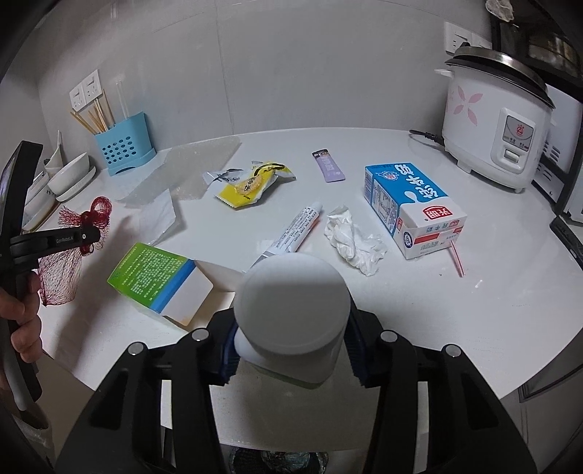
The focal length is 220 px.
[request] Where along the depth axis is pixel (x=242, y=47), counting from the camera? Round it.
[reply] around 13 inches
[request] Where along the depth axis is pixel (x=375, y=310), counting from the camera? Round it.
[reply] around 6 inches
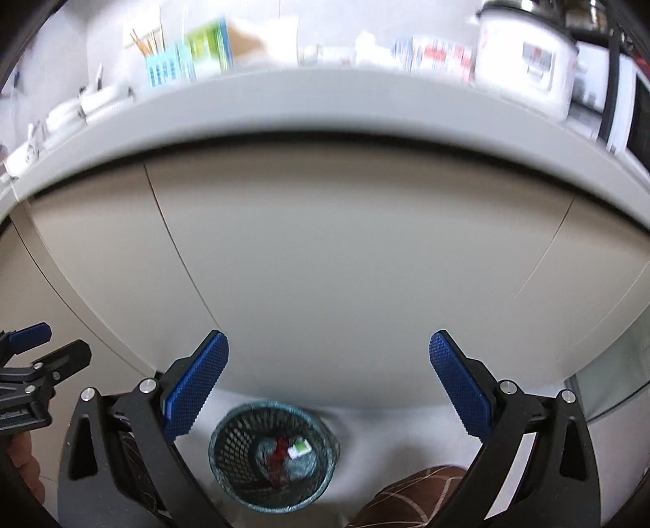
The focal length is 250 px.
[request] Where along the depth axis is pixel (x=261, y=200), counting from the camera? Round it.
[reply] around 7 inches
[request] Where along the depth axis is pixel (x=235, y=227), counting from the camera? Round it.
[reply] around 8 inches
